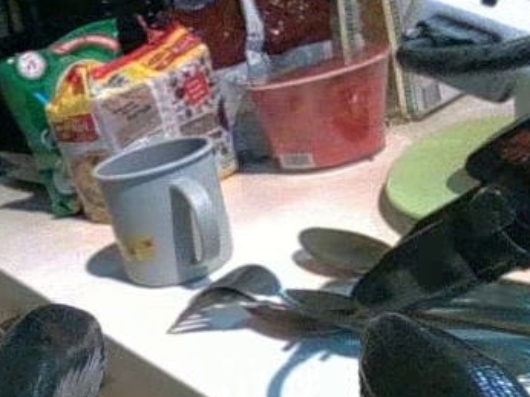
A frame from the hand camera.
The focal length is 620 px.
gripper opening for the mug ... 74 mm
